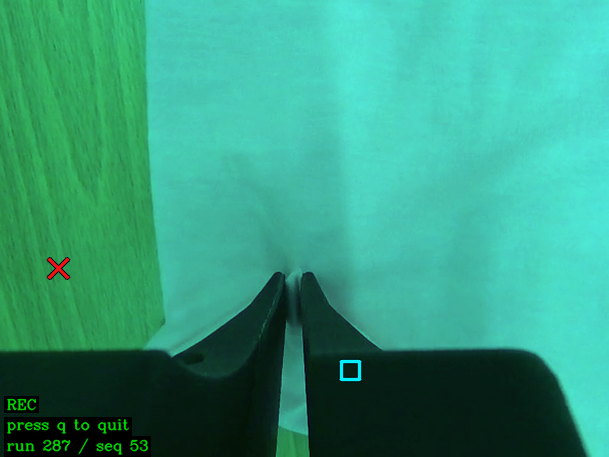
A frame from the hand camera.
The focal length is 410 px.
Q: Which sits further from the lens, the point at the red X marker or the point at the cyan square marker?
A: The point at the red X marker.
